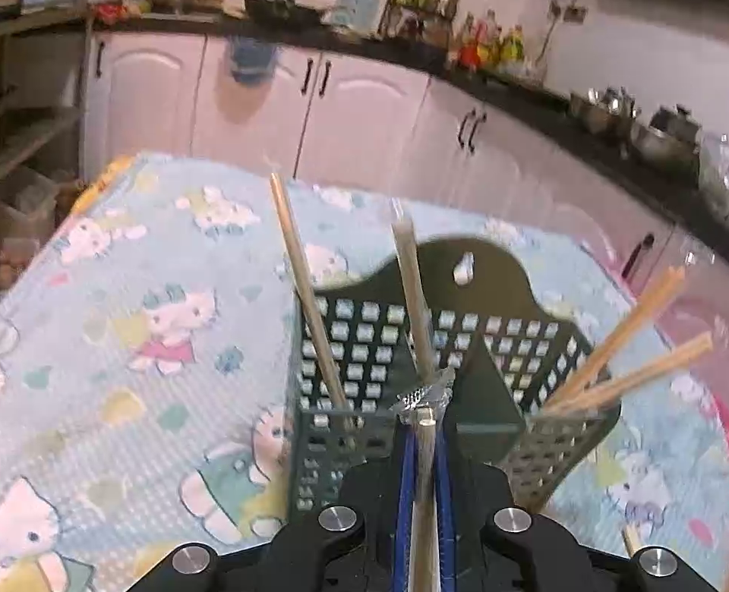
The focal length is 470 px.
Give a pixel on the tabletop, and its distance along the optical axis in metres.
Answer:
(44,441), 0.243 metres

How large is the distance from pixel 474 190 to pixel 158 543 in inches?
48.39

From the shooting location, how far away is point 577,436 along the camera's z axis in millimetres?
235

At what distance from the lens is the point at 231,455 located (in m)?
0.279

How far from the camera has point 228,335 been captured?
37.5 cm

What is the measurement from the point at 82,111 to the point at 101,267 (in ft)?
4.377

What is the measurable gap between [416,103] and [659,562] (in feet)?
5.747

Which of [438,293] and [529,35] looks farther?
[529,35]

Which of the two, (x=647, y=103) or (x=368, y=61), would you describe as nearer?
(x=647, y=103)

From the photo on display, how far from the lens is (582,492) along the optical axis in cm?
30.6

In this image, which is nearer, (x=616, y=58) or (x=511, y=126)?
(x=511, y=126)

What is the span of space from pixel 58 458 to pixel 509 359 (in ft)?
0.983

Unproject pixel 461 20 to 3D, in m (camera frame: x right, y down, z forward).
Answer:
(0.413, -1.296, 1.889)

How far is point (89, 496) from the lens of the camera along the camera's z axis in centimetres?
22.5

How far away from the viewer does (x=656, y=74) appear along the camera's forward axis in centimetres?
119.8

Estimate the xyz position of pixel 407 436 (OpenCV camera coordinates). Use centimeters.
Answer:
(1.0, 3.3, 10.7)

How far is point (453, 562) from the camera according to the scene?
0.068 metres

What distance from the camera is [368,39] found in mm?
1704
